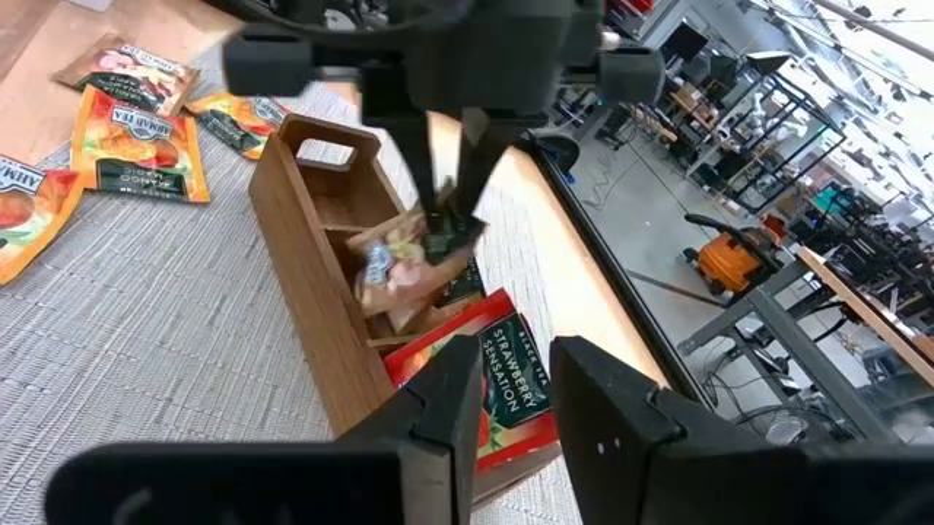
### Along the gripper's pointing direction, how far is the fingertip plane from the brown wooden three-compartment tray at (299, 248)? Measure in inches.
6.0

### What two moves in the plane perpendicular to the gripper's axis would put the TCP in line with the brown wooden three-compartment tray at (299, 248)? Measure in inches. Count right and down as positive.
[-4.2, 1.1]

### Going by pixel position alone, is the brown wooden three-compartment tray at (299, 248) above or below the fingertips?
above

